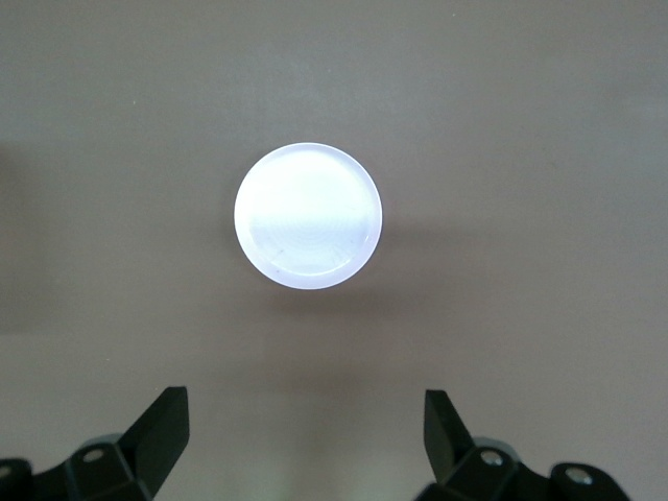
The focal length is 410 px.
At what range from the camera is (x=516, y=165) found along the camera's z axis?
50.8cm

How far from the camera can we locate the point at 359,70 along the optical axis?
18.97 inches

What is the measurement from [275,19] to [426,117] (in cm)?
21.3

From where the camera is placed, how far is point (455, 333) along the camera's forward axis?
554 mm

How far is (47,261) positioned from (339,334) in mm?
398

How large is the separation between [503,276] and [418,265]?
11.7 centimetres

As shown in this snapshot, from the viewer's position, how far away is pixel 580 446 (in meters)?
0.593

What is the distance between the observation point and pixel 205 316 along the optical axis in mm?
545

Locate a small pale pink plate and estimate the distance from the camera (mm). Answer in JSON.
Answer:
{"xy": [307, 215], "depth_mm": 510}

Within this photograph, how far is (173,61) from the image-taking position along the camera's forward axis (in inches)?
18.77

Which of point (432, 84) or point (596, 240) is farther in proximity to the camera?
point (596, 240)

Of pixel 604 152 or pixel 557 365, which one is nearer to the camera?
pixel 604 152

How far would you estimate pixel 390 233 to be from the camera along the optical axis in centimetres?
52.4

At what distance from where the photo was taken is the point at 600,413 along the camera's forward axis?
582mm

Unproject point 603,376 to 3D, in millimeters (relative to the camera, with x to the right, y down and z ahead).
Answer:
(381, 177, 570)

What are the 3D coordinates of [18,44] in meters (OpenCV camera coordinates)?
(-0.373, -0.244, 0.470)

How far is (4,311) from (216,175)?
1.137 feet

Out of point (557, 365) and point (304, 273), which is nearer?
point (304, 273)
